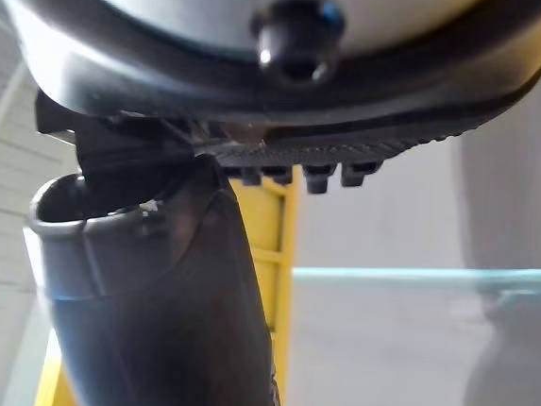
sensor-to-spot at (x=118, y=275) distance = 0.061 m
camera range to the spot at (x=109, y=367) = 0.067 m
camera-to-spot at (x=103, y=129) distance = 0.073 m
